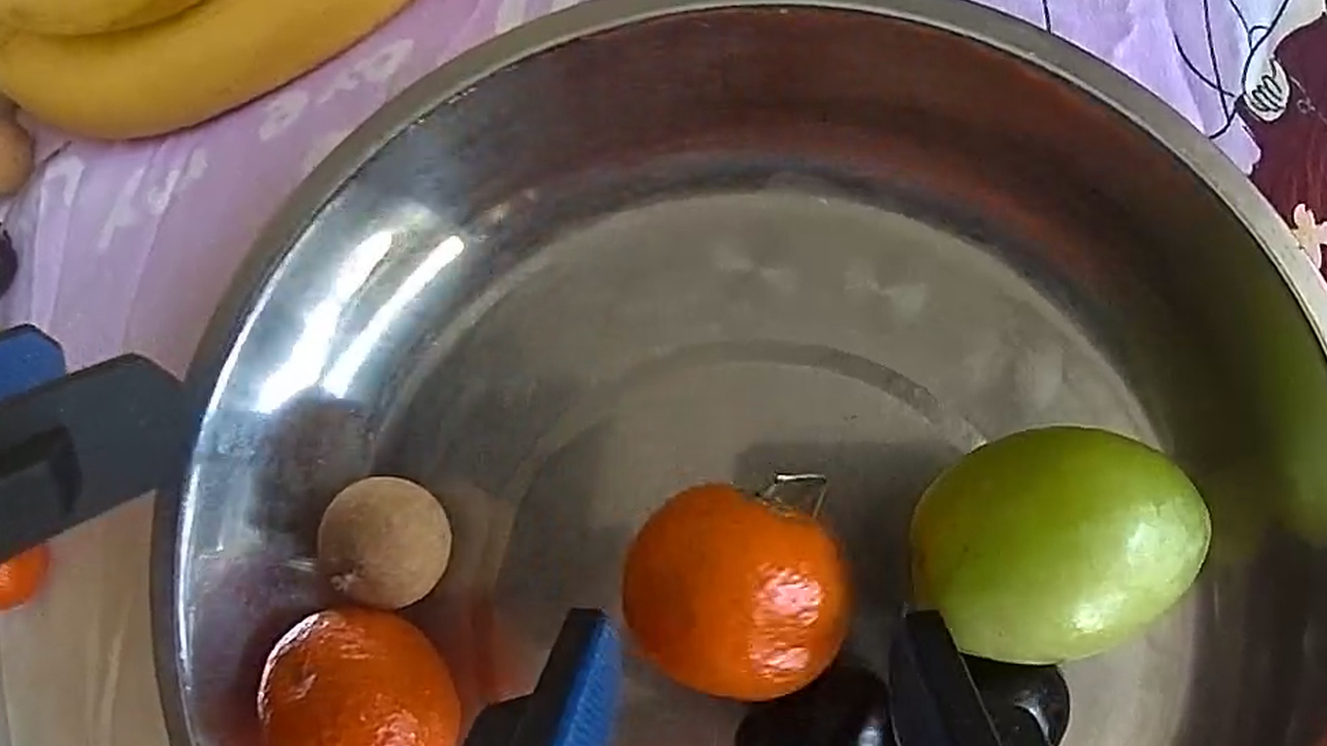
If a divider is placed between the tangerine at (733, 585) and the green fruit at (1054, 542), on which side of it in the image does the green fruit at (1054, 542) end up, right or left?
Answer:
Right.
To set a block down between the tangerine at (733, 585) and the green fruit at (1054, 542) in the image, which side of the tangerine at (733, 585) should it go on, right or left?
Answer:
Right.
